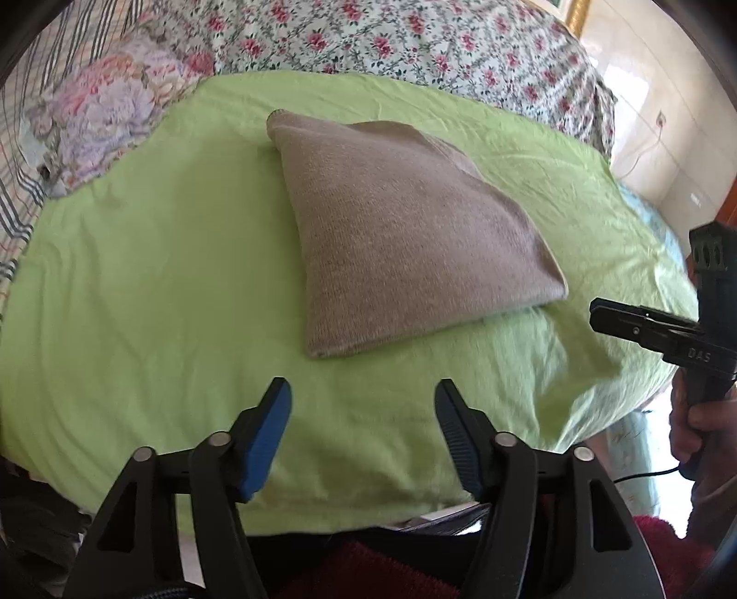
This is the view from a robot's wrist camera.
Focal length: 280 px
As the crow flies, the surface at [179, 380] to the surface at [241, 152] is 306 millimetres.
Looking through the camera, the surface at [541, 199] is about 377 millimetres away.
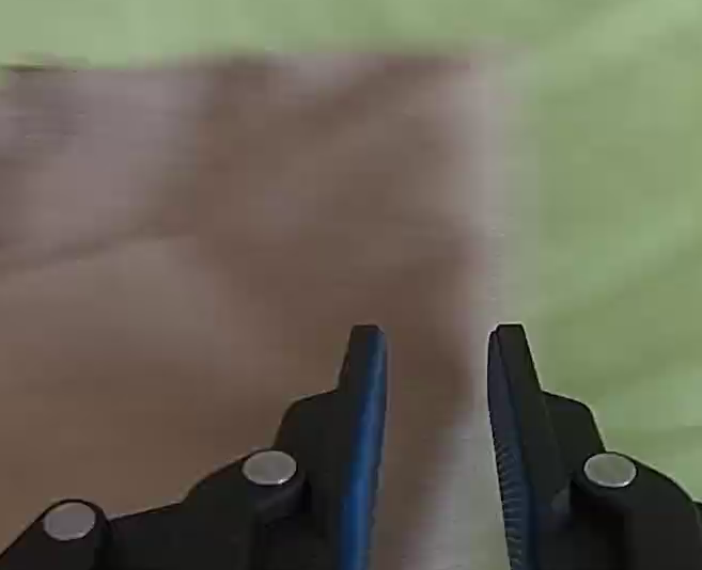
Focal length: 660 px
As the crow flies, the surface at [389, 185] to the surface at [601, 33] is 88 millimetres.
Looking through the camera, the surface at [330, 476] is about 85 millimetres away.
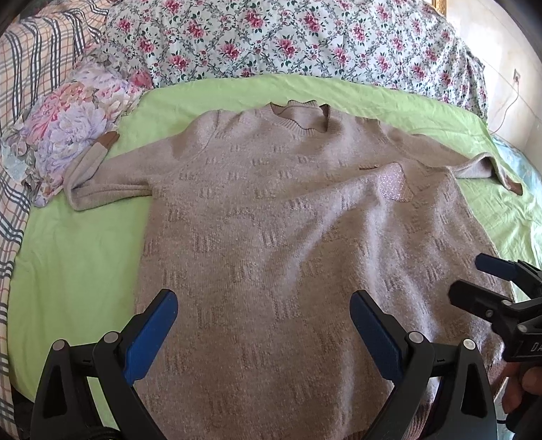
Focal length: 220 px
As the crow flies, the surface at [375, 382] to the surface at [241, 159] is 314 millimetres.
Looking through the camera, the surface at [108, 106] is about 385 millimetres away.
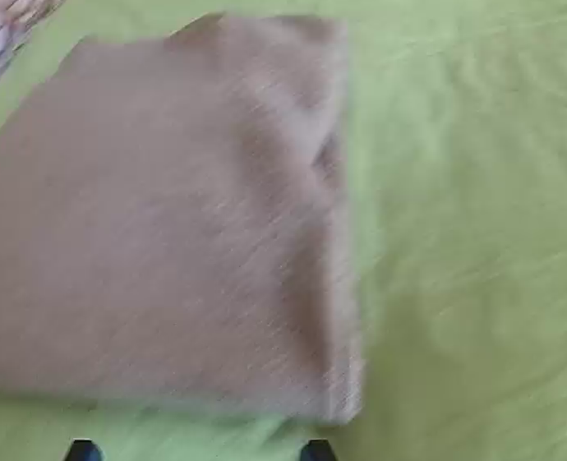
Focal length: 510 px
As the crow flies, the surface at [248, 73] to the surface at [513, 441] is 221 millimetres.
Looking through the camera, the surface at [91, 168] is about 233 millimetres away.
